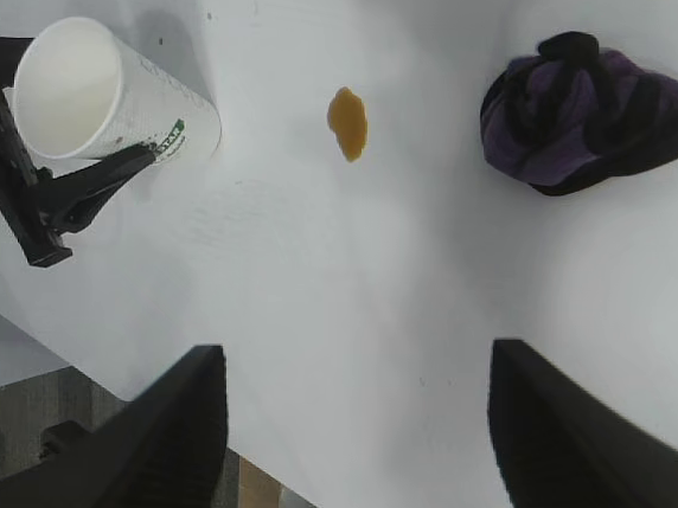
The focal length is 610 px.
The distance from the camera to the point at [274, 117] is 412 mm.
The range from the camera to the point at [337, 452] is 402 mm.
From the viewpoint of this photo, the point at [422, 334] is 358 mm away.
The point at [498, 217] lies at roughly 324 mm from the camera.
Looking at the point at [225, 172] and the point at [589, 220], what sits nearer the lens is the point at [589, 220].
